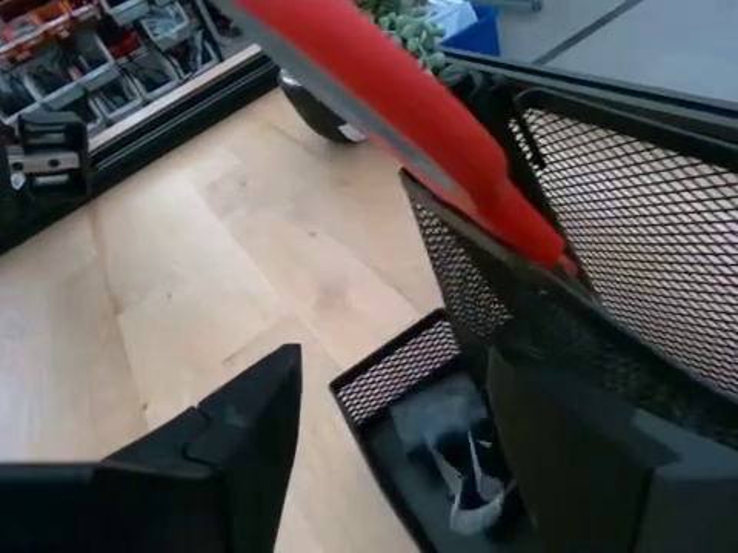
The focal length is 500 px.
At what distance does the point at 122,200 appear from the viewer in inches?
17.57

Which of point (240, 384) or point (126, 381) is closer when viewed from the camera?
point (240, 384)

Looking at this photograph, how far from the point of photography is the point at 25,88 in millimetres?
1675

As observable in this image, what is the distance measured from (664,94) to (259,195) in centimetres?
26.4

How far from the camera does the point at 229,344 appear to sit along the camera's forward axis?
0.270 meters

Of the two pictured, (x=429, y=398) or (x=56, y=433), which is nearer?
(x=429, y=398)

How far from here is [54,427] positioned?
0.874 feet

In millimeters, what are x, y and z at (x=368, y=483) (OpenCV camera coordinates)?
(-1, 80, 193)

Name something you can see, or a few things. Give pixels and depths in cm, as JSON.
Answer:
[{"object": "small metal clip", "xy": [469, 460], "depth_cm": 17.1}]

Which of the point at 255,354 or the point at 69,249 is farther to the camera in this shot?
the point at 69,249

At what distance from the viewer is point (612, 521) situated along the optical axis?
0.216ft

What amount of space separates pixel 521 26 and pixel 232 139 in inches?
90.04

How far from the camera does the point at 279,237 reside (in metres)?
0.327

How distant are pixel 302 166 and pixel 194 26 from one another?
1852 mm

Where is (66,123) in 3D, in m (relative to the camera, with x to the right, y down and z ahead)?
(-0.185, -0.093, 0.295)

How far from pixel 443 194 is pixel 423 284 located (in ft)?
0.494

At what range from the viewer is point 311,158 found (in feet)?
1.273

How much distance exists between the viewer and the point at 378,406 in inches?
7.64
